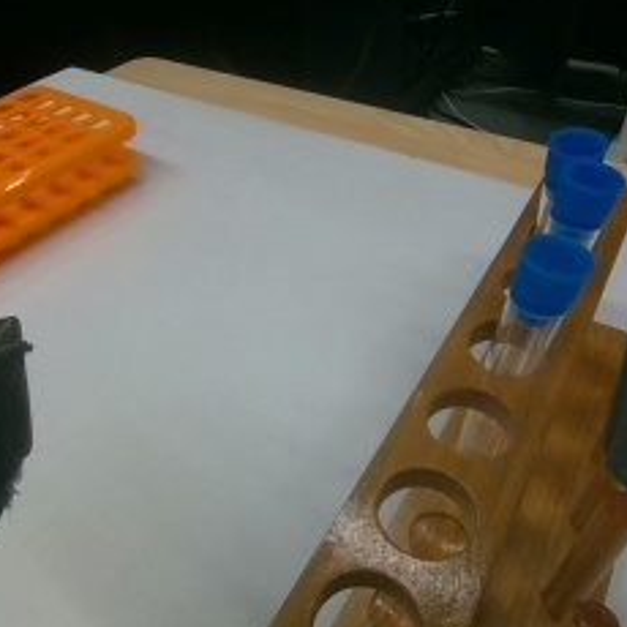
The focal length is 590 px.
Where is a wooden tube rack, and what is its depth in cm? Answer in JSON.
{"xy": [478, 565], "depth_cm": 12.7}
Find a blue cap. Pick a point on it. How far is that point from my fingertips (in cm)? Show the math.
Where the fingertips would meet: pixel (301, 341), depth ≈ 11.2 cm
Blue cap: pixel (554, 265), depth ≈ 13.9 cm
Ahead = object depth − fingertip depth = 13.9 − 11.2 = 2.7 cm
Right of the fingertips ≈ 6.2 cm
Down from the fingertips ≈ -1.6 cm
Total distance = √(ahead² + right² + down²) = √(2.7² + 6.2² + (-1.6)²) = 6.9 cm
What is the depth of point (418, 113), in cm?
176.8
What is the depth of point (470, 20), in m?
1.859
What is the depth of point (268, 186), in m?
0.410
